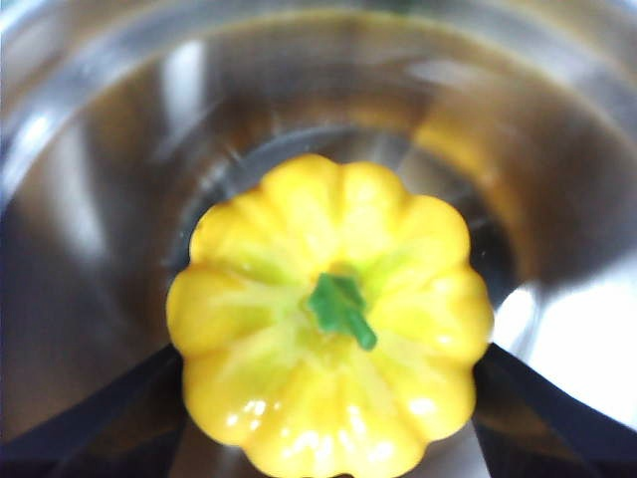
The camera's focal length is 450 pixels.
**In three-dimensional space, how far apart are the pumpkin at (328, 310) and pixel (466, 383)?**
3.3 cm

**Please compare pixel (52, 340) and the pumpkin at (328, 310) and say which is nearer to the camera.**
the pumpkin at (328, 310)

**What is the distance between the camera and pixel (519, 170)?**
14.0 cm

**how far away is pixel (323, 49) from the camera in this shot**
12.5 cm

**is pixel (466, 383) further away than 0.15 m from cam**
nope

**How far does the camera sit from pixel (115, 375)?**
13.1 cm

